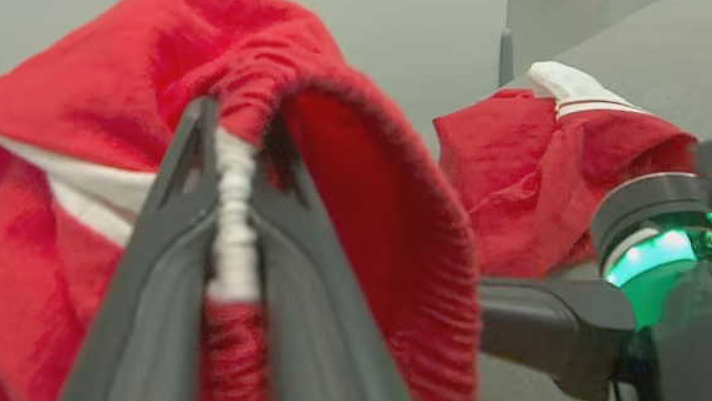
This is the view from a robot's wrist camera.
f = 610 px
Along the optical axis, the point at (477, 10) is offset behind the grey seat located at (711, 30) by 16.2 inches.
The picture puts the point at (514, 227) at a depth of 18.6 inches.
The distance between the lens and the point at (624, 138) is 18.5 inches.
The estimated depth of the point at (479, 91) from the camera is 57.4 inches.
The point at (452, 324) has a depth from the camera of 4.7 inches.
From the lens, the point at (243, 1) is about 5.3 inches away.
